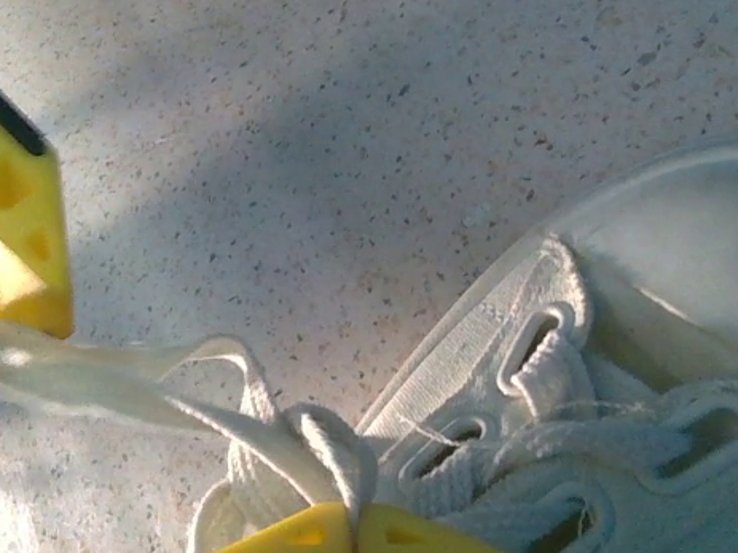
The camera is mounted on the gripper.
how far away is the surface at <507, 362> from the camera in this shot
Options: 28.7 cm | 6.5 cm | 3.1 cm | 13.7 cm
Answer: 13.7 cm
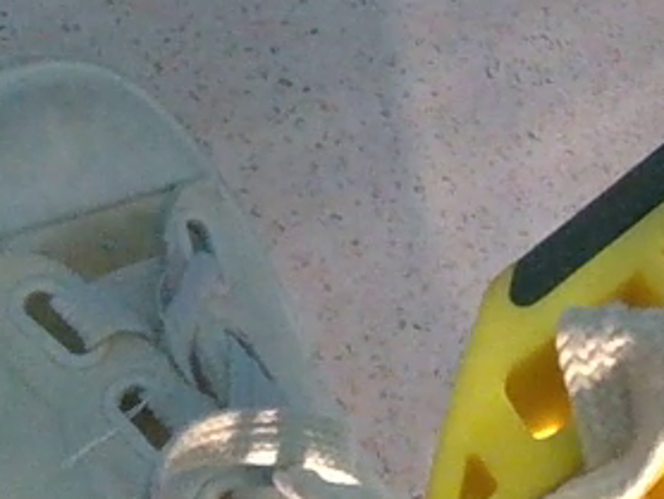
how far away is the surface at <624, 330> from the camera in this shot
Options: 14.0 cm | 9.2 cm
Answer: 9.2 cm
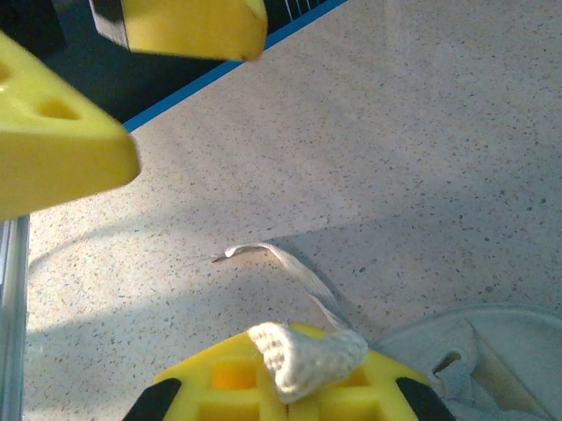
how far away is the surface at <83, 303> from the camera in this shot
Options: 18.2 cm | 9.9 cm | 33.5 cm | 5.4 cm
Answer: 33.5 cm
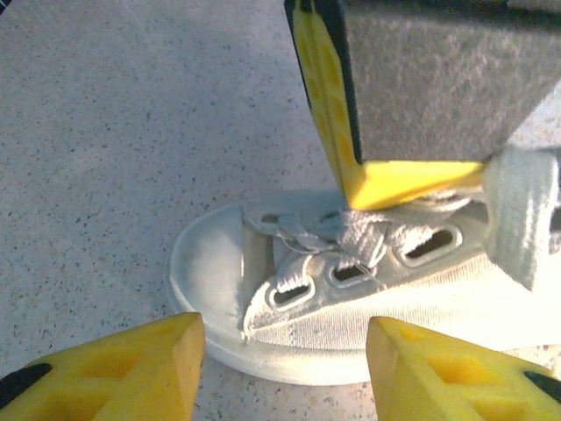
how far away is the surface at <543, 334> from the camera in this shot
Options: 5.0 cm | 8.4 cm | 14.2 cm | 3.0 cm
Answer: 14.2 cm
